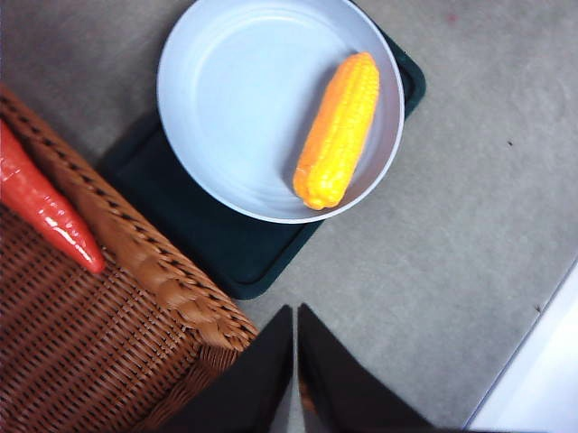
Along the optical axis, what's the offset from the plate located at <217, 100> to the spot at pixel <528, 276>?
1: 4 cm 2: 6 cm
Answer: 2: 6 cm
depth check: the spot at pixel <46, 300> vs the spot at pixel <517, 134>, which is farther
1: the spot at pixel <517, 134> 2: the spot at pixel <46, 300>
Answer: 1: the spot at pixel <517, 134>
Camera distance of the spot at pixel <140, 299>?
1: 15 cm 2: 10 cm 3: 32 cm 4: 22 cm
Answer: 3: 32 cm
In terms of distance to the camera, which is greater: the spot at pixel <156, 57> or the spot at pixel <51, 142>?
1: the spot at pixel <156, 57> 2: the spot at pixel <51, 142>
Answer: 1: the spot at pixel <156, 57>
